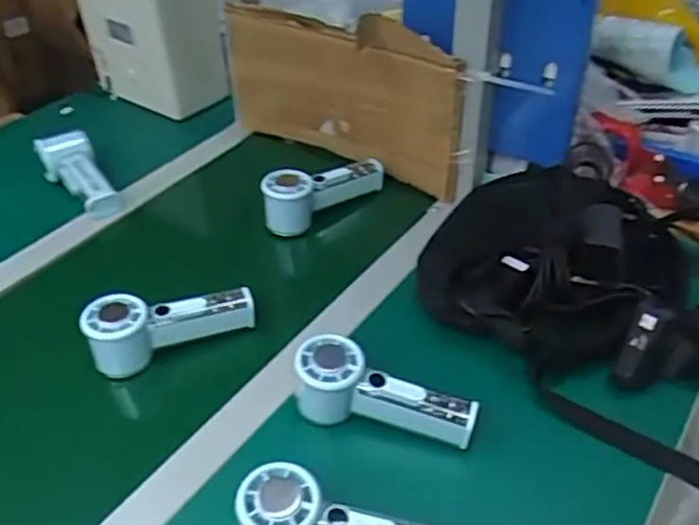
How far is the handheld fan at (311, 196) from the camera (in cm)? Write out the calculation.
Endpoints: (263, 202), (382, 187)
Real size ~ 14.4 cm
Size in the image = sqrt((382 - 263)**2 + (202 - 187)**2) = 120 px
Focal length ~ 670 px
Depth = focal length * real size / size in the image = 670 * 14.4 / 120 = 80.4 cm
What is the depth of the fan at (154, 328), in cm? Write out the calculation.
Endpoints: (90, 351), (249, 288)
Real size ~ 16.5 cm
Size in the image = sqrt((249 - 90)**2 + (351 - 288)**2) = 171 px
Depth = focal length * real size / size in the image = 670 * 16.5 / 171 = 64.6 cm
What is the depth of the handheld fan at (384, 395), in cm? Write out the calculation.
Endpoints: (295, 374), (479, 406)
Real size ~ 15.8 cm
Size in the image = sqrt((479 - 295)**2 + (406 - 374)**2) = 187 px
Depth = focal length * real size / size in the image = 670 * 15.8 / 187 = 56.6 cm
